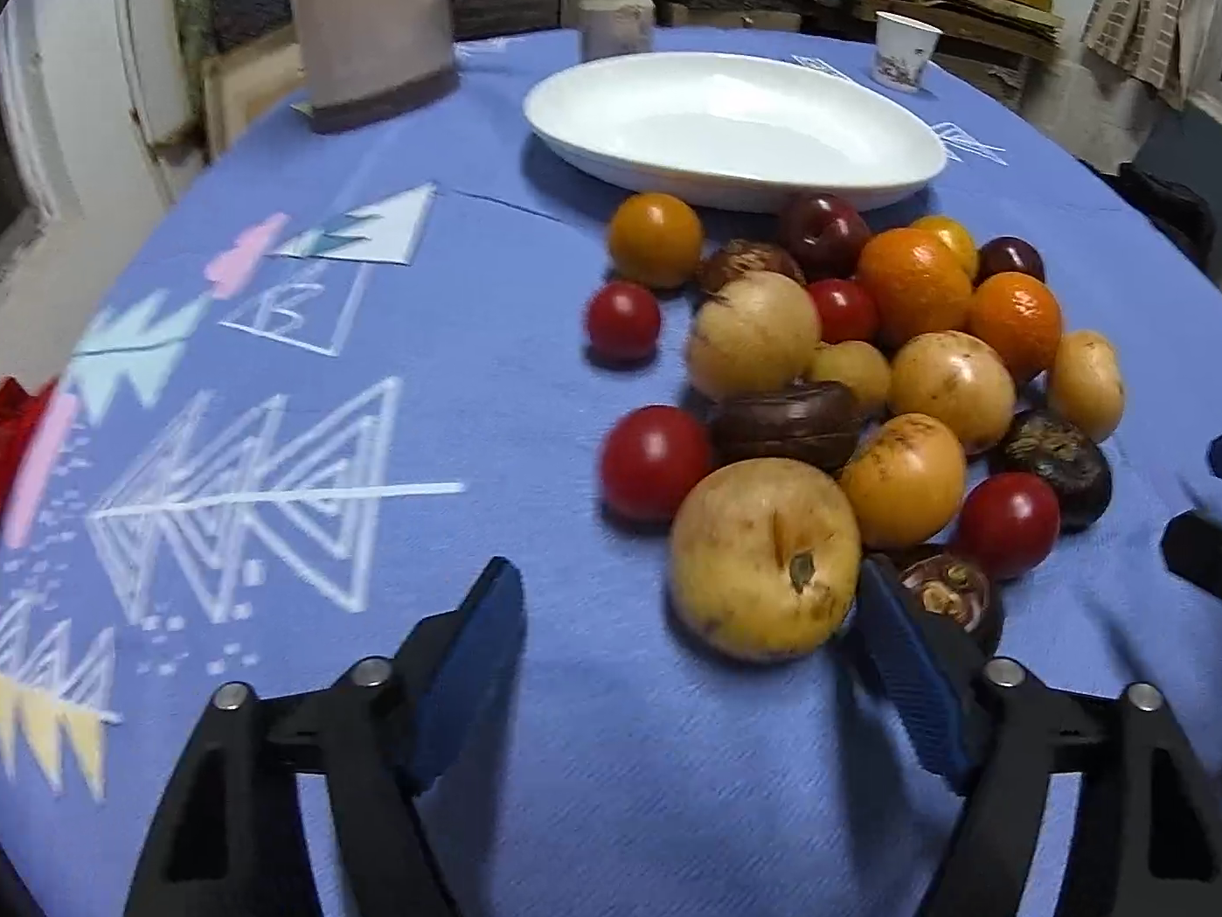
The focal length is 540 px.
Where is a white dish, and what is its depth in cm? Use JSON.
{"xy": [714, 129], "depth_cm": 32.1}
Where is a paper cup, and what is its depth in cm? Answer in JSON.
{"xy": [904, 38], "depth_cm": 42.6}
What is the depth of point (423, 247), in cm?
23.0
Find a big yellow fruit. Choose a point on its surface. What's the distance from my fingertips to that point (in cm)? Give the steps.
Where the fingertips would meet: pixel (689, 563), depth ≈ 13.1 cm
Big yellow fruit: pixel (763, 544), depth ≈ 10.8 cm
Ahead = object depth - fingertip depth = 10.8 - 13.1 = -2.3 cm
Right of the fingertips ≈ 1.5 cm
Down from the fingertips ≈ -1.0 cm
Distance = √(ahead² + right² + down²) = √((-2.3)² + 1.5² + (-1.0)²) = 2.9 cm
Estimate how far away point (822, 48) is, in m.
0.568
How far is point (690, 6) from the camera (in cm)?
109.4
